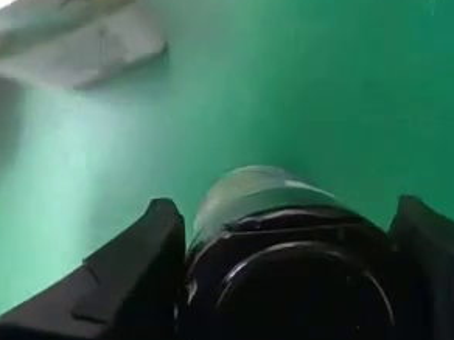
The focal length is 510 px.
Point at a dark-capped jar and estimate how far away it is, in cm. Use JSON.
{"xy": [294, 297], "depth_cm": 8.0}
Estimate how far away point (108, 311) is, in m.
0.060
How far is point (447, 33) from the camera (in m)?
0.191
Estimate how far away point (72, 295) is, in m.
0.065
